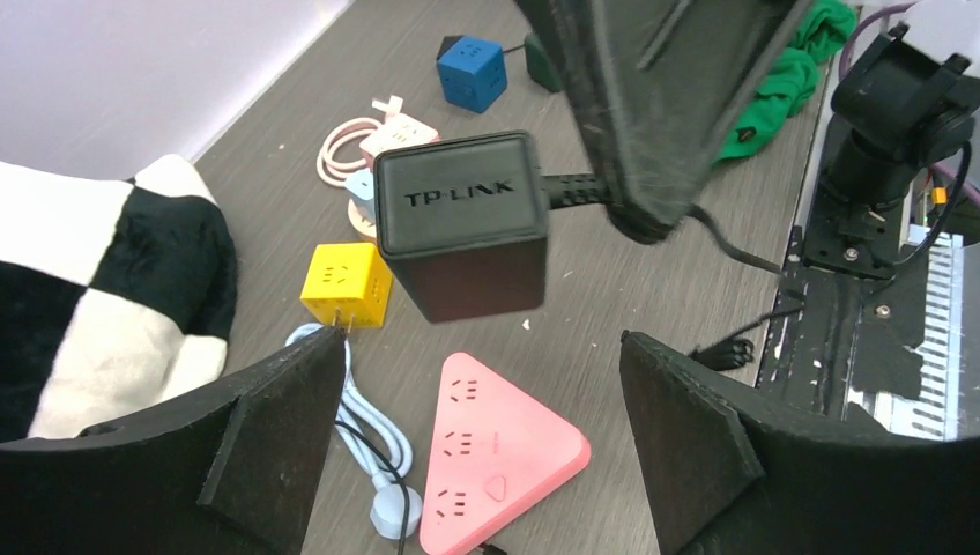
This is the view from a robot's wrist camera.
Operator: Relative to the pink triangular power strip, is the yellow cube socket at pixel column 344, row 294 on the left or the right in the image?
Options: left | right
Robot: left
Operator: Given a maximum jaw aperture of 4.9 cm, is the yellow cube socket too wide to be grasped between the jaws?
Options: No | Yes
Robot: Yes
Operator: Toward the pink triangular power strip in the image: is the yellow cube socket moved up or down?
Options: up | down
Robot: down
